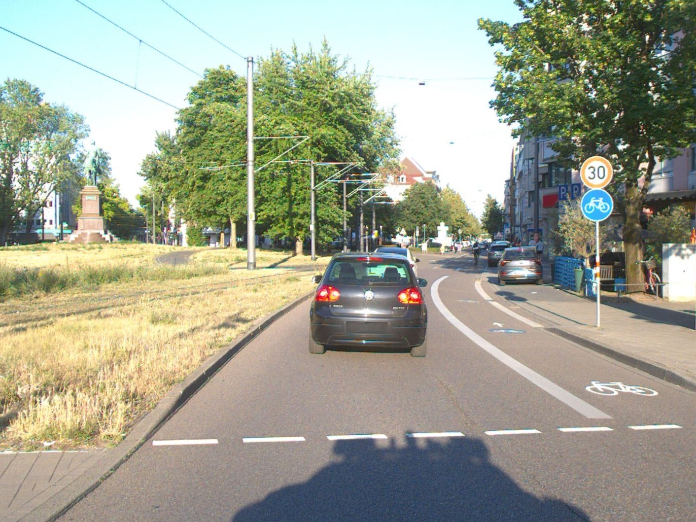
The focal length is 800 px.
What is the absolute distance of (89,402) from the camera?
7361 mm

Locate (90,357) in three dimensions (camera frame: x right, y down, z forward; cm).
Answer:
(-293, 104, 918)

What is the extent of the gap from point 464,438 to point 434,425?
1.79 ft

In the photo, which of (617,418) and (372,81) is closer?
(617,418)

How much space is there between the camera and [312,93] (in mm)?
60169

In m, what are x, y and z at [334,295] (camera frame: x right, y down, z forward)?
(-0.18, 0.46, 10.98)

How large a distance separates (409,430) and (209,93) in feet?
222

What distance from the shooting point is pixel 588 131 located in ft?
85.5

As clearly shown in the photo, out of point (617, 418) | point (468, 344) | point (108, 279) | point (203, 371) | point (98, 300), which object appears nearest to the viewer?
point (617, 418)

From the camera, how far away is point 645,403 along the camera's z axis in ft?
27.2

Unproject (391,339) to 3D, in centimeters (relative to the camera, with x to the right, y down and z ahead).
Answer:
(58, 101, 1066)

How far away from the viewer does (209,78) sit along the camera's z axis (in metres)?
71.8

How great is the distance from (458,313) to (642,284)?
7.52 metres

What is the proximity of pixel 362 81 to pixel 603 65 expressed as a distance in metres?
39.7

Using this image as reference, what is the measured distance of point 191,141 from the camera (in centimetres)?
7098

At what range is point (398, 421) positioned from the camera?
733 cm

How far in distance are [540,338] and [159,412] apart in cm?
899

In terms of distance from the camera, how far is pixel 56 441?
6.21 metres

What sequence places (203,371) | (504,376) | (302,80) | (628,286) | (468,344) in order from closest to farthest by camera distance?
1. (203,371)
2. (504,376)
3. (468,344)
4. (628,286)
5. (302,80)

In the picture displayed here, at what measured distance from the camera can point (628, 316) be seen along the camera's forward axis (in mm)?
18327

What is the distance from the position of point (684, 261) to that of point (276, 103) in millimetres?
42470

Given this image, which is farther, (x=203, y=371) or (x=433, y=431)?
(x=203, y=371)

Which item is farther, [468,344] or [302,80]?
[302,80]
